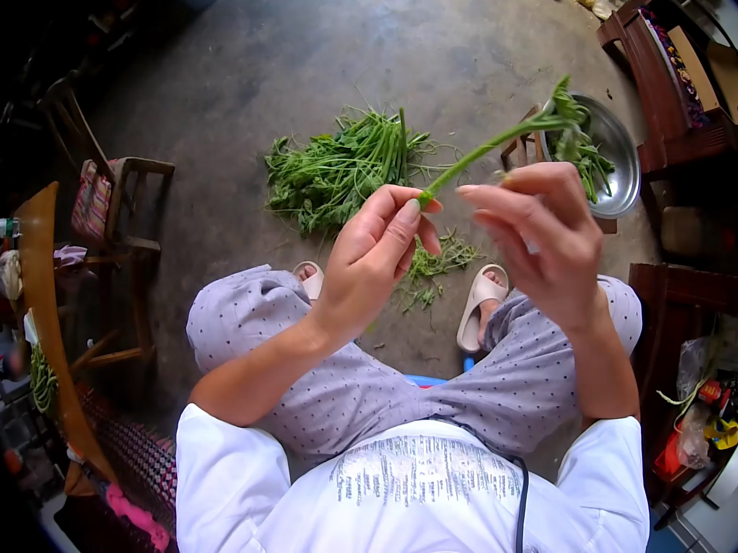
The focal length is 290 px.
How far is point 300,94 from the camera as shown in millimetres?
757

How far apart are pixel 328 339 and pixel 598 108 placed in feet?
2.131

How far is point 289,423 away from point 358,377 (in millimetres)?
155

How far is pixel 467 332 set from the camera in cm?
71.9

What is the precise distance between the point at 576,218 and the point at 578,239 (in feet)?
0.045

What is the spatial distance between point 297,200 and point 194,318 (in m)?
0.536

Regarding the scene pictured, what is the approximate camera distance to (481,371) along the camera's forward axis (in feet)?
1.344

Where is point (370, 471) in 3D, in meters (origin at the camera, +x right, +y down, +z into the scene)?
(-0.004, 0.191, 0.232)

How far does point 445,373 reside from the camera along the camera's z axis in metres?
0.808

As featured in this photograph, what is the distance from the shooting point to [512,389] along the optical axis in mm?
346

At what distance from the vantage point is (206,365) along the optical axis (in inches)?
11.79

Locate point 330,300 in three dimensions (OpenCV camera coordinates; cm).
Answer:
(-2.6, 1.6, 19.3)

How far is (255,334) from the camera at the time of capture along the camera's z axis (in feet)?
1.036

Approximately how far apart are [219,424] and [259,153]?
795mm

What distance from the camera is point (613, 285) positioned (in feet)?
0.858

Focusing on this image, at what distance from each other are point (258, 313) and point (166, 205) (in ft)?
2.843

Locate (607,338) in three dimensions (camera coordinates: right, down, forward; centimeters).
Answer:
(19.8, 5.3, 17.2)

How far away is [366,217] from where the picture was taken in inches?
7.78
